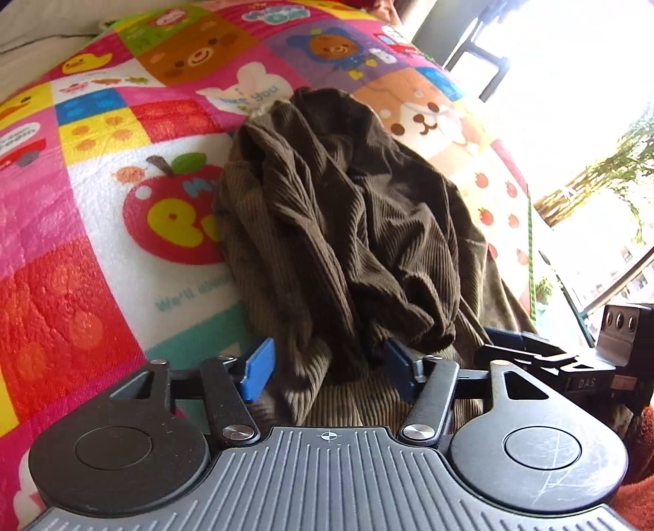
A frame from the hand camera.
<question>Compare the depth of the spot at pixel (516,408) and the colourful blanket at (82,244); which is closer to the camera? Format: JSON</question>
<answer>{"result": "spot at pixel (516,408)"}</answer>
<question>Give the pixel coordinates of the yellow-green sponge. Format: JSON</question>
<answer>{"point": null}</answer>
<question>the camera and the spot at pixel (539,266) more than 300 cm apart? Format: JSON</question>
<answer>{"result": false}</answer>
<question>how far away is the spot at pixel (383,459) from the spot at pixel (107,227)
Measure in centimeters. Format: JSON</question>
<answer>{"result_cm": 22.4}</answer>
